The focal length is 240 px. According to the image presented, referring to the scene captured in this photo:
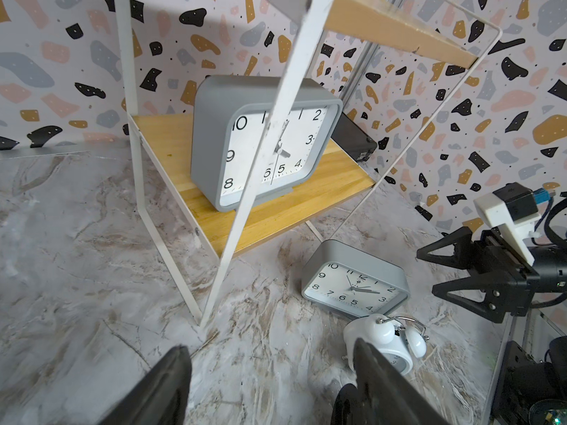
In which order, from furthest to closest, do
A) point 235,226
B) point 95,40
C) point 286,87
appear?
1. point 95,40
2. point 235,226
3. point 286,87

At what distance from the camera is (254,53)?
1.786ft

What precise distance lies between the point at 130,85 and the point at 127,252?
0.205 metres

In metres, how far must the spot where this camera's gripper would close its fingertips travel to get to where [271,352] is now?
0.261

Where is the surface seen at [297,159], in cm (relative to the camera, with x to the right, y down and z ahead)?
(1.5, -5.3, 25.9)

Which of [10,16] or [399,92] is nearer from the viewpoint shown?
[10,16]

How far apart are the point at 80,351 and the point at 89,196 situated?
0.712 ft

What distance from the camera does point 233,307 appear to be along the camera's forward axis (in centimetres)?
33.9

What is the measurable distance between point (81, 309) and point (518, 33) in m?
0.947

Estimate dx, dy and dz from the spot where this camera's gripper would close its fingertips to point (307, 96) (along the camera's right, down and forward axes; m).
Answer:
(0.024, -0.149, 0.121)

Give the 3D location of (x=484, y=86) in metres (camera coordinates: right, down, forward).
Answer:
(0.497, -0.291, 0.624)

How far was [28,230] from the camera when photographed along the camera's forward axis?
29.6 centimetres

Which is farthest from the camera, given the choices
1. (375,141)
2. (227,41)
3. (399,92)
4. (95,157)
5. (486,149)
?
(375,141)

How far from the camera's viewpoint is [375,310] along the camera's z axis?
1.314 feet

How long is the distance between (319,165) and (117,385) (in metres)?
0.347

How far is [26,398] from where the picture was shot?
0.681ft

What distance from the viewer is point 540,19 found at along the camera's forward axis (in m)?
0.543

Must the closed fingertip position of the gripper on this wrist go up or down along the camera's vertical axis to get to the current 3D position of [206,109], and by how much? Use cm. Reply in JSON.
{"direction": "up", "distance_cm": 12.3}

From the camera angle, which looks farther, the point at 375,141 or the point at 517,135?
the point at 375,141

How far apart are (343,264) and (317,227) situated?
0.614 feet

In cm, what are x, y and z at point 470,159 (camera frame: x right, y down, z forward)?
(50.8, -13.4, 67.8)

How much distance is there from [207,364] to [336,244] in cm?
22.5

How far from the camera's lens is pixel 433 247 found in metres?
0.382

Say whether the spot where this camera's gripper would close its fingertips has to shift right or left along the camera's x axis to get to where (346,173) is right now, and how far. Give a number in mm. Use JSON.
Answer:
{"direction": "right", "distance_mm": 99}

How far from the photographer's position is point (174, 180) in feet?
0.754

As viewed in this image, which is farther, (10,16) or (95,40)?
(95,40)

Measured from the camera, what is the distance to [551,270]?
0.301m
